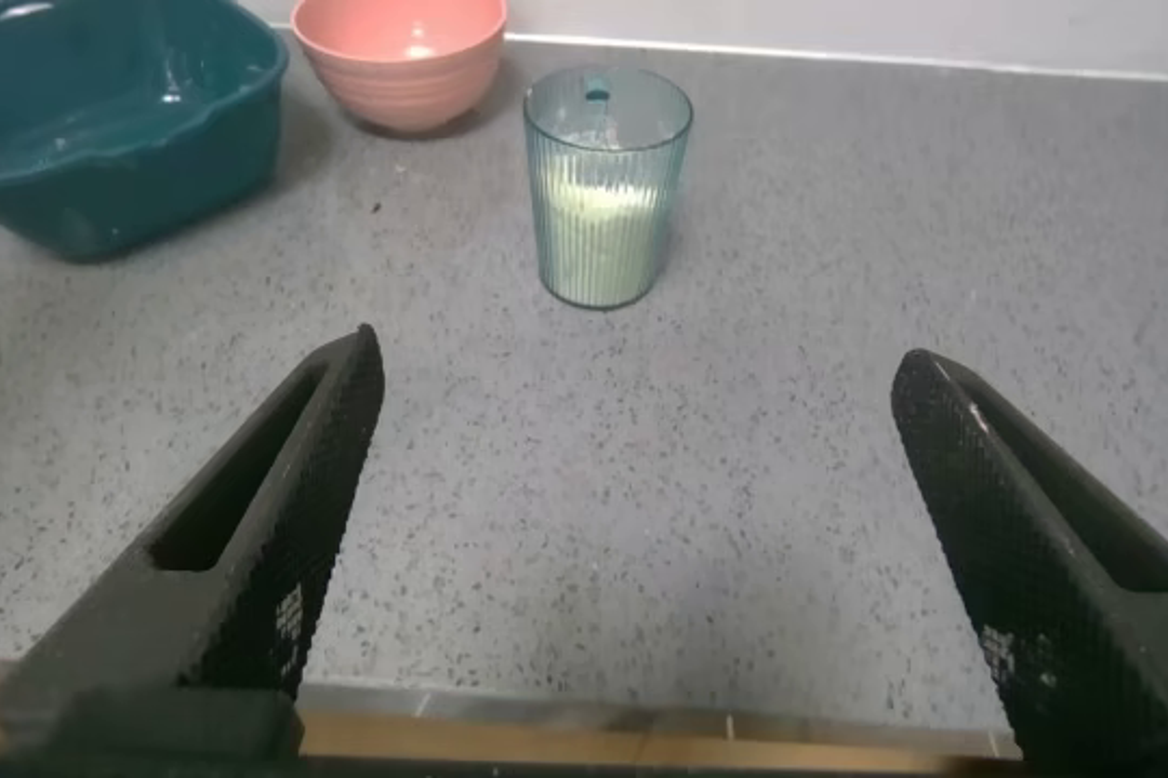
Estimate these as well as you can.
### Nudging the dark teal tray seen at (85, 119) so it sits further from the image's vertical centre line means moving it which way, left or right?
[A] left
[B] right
[A] left

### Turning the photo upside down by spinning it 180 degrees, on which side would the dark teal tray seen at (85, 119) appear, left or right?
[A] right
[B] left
[A] right

